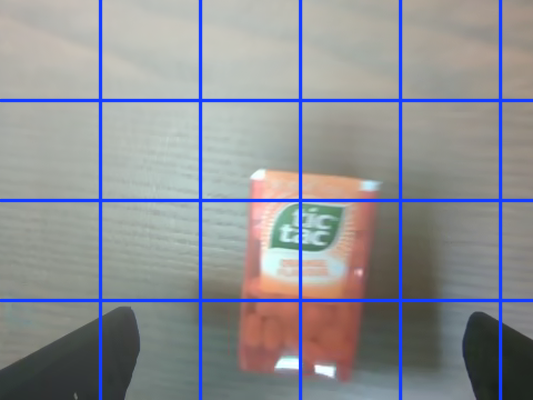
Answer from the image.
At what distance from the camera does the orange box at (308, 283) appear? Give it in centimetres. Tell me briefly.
Close to 10.3 centimeters.
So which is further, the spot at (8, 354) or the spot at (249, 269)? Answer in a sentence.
The more distant is the spot at (8, 354).
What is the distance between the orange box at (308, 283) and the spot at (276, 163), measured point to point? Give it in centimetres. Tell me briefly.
About 4.1 centimeters.
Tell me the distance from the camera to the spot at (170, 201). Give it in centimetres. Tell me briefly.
Estimated at 12.4 centimeters.
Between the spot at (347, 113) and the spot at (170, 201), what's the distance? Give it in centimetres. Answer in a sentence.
My estimate is 6.6 centimeters.
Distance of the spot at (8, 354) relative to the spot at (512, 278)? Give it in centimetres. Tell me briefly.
17.6 centimeters or so.
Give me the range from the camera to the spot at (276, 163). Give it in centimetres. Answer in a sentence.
I'd estimate 12.0 centimeters.
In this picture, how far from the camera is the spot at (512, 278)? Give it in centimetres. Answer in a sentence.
It's 11.4 centimeters away.
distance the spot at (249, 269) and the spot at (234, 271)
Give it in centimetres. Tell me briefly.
Approximately 1.9 centimeters.
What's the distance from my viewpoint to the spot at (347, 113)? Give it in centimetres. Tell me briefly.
Roughly 11.7 centimeters from the viewpoint.
